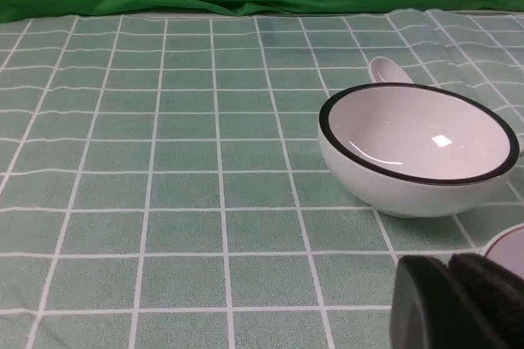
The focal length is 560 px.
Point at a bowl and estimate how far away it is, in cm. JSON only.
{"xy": [421, 149], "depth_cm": 36.5}
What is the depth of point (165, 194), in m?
0.362
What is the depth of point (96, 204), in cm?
35.1
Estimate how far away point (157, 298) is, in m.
0.291
